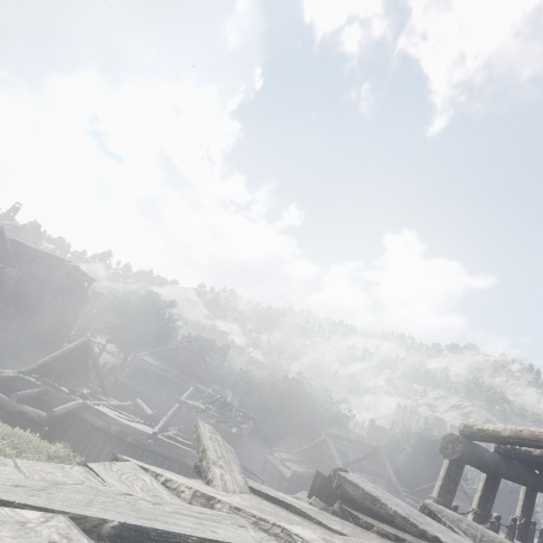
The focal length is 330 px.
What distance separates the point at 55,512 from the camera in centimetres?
157

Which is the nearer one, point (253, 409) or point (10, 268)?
point (10, 268)

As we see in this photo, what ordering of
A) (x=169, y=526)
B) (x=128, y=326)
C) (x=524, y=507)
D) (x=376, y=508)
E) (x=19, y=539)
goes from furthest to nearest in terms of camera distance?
(x=128, y=326), (x=524, y=507), (x=376, y=508), (x=169, y=526), (x=19, y=539)

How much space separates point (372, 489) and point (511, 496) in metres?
52.4

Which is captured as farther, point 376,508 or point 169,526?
point 376,508

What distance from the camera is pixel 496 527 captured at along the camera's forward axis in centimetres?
998

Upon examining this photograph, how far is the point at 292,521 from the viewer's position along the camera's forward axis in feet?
7.54

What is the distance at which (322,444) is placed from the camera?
88.6 feet

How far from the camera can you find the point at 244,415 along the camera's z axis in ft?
79.5

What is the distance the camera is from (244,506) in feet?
8.01

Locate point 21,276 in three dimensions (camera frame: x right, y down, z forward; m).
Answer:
(-25.04, 0.36, 34.41)

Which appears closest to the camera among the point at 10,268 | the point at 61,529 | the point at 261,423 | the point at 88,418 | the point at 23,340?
the point at 61,529

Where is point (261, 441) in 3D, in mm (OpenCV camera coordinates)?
(-1135, 21557, 44203)

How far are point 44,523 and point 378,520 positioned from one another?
2.95 meters

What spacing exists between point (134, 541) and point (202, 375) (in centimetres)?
4018

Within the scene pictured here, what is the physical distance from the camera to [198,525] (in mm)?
1836

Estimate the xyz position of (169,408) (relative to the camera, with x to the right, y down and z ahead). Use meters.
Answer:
(-11.12, 14.85, 38.01)

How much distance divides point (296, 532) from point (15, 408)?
21.5 m

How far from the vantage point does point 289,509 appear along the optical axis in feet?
10.1

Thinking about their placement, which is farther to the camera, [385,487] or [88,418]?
[385,487]

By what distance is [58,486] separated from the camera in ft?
6.15

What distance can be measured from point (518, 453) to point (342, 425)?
3340 cm

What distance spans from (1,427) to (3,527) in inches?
565
